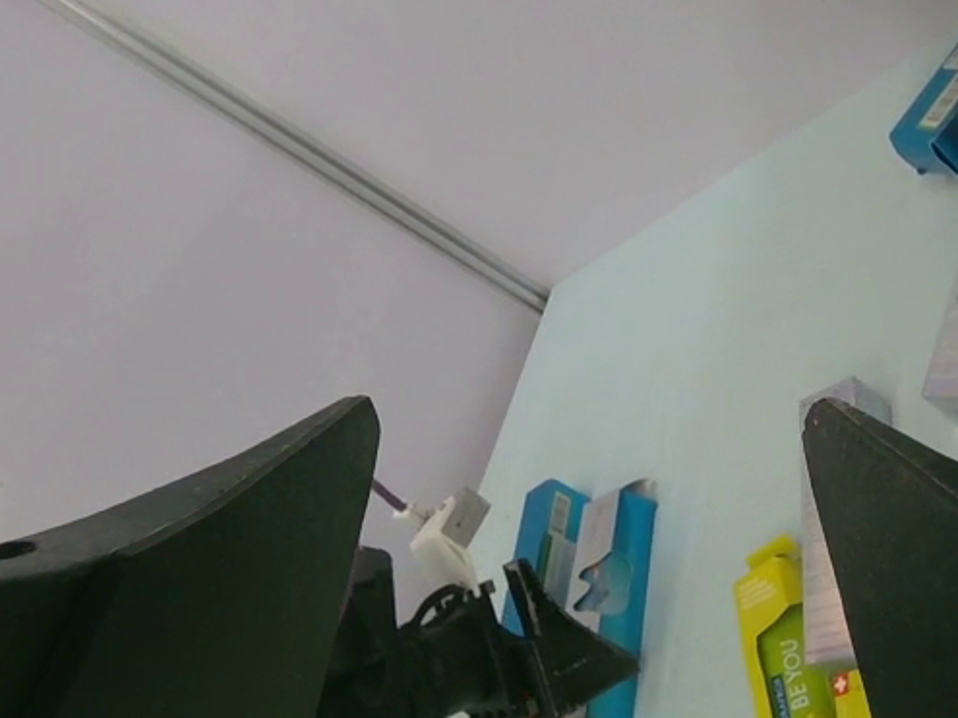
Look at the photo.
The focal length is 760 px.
Along where the gripper points, the separation between its tips and the yellow carton @ (x=794, y=711) is 1.0 cm.
Relative to the gripper, the yellow carton @ (x=794, y=711) is on the right.
